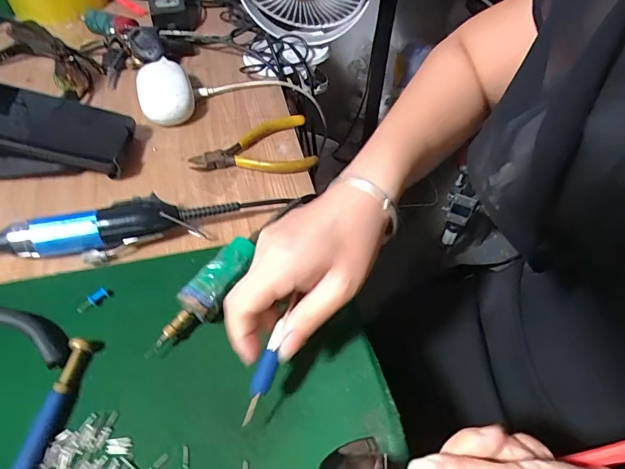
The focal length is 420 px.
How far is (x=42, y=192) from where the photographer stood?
0.398 meters

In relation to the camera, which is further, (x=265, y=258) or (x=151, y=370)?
(x=151, y=370)

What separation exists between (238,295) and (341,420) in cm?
10.9

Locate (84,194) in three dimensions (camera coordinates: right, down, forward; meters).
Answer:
(-0.214, -0.037, 0.401)

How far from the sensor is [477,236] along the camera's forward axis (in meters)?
1.298

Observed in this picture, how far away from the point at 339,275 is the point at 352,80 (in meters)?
1.286

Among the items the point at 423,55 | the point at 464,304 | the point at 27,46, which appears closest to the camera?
the point at 464,304

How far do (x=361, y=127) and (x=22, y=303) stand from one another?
1.213m

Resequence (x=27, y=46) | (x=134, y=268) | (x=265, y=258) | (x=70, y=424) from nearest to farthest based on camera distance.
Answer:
(x=265, y=258)
(x=70, y=424)
(x=134, y=268)
(x=27, y=46)

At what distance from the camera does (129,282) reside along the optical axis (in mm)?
336

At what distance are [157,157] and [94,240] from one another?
0.400 feet

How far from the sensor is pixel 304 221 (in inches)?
9.55

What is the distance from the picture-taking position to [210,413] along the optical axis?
27.1 cm

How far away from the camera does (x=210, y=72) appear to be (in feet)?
1.692

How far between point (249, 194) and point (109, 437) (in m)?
0.221

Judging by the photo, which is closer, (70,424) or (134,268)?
(70,424)

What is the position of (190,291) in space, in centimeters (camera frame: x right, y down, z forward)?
(-8.5, 4.0, 29.7)

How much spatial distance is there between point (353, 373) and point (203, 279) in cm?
12.3

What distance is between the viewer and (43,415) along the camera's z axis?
0.262m

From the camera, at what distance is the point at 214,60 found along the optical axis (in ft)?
1.780

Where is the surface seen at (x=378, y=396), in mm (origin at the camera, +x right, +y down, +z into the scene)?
(43, 105, 275)

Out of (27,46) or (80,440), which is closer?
(80,440)

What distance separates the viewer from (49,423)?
0.262m
